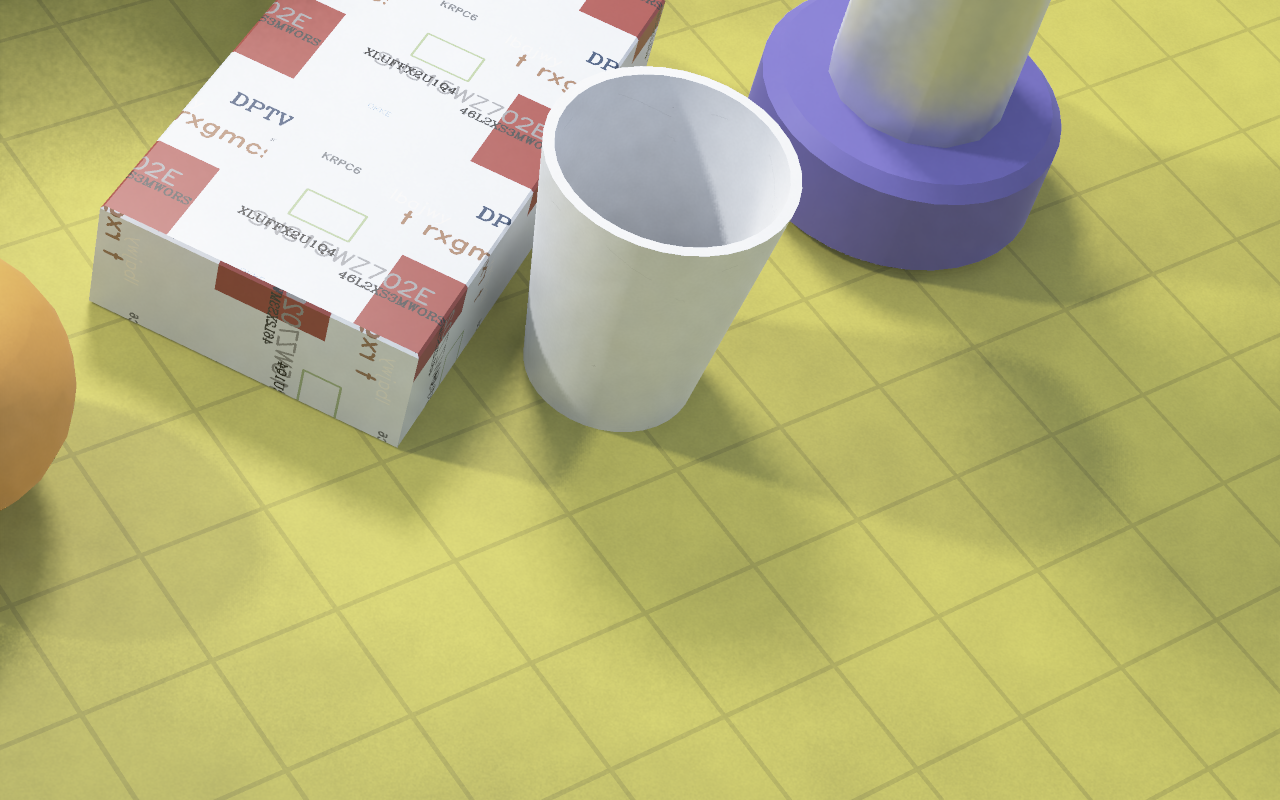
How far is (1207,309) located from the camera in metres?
0.896

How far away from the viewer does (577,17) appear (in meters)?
0.864

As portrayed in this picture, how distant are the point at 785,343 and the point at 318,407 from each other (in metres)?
0.137

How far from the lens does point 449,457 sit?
31.35 inches

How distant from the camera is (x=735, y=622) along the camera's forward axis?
781 millimetres

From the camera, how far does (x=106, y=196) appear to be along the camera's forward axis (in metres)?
0.831

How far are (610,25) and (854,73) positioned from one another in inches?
2.78

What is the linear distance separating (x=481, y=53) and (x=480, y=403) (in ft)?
0.338

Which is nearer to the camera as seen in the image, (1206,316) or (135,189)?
(135,189)

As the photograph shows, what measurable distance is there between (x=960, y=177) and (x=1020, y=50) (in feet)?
0.129

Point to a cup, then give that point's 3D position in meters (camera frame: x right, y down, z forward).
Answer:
[628,291], at (-0.003, -0.027, 0.764)

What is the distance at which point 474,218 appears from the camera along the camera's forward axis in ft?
2.636

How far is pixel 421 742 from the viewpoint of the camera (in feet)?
2.414

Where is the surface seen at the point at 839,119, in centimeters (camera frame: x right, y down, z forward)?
(5.6, -7.9, 86.3)

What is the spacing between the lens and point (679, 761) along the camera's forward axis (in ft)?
2.456

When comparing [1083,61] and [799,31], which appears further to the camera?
[1083,61]

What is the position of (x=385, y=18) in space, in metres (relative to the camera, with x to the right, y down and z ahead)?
(-0.071, -0.106, 0.847)
